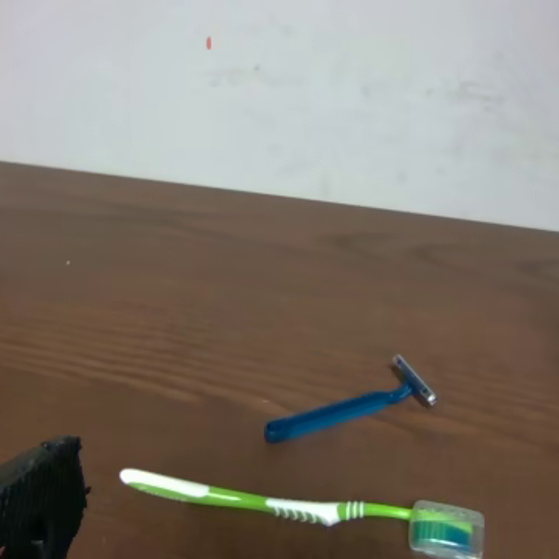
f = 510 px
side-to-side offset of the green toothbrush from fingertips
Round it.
right by 3 inches

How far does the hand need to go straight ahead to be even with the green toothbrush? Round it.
4 inches

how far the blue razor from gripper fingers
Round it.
9 inches

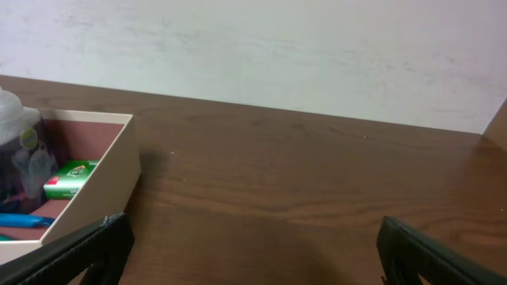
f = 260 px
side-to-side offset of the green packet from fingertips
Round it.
left by 9 inches

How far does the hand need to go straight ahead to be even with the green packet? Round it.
7 inches

